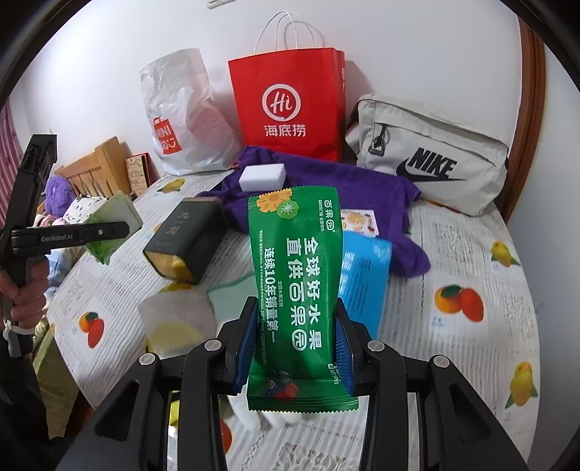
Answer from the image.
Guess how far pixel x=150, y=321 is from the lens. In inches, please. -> About 7.5 in
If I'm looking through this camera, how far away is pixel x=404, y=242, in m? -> About 0.261 m
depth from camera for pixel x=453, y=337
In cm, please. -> About 19.7 cm
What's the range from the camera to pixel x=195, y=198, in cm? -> About 32.4 cm
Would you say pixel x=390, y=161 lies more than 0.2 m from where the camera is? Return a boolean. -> True
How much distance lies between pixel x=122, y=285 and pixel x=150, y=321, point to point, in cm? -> About 16.6 cm
